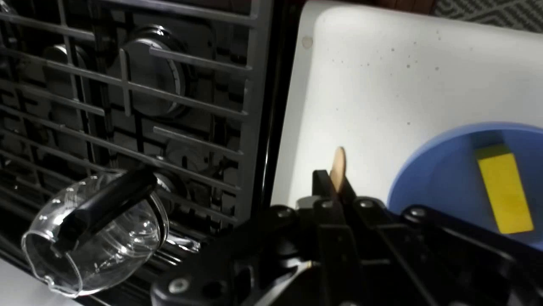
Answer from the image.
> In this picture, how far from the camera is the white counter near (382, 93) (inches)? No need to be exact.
13 in.
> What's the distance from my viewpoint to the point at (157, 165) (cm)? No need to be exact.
45 cm.
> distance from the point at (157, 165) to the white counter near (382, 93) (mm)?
320 mm.
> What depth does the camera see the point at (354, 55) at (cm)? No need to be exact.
33 cm.
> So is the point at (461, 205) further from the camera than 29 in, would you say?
No.
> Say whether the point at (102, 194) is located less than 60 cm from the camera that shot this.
Yes.
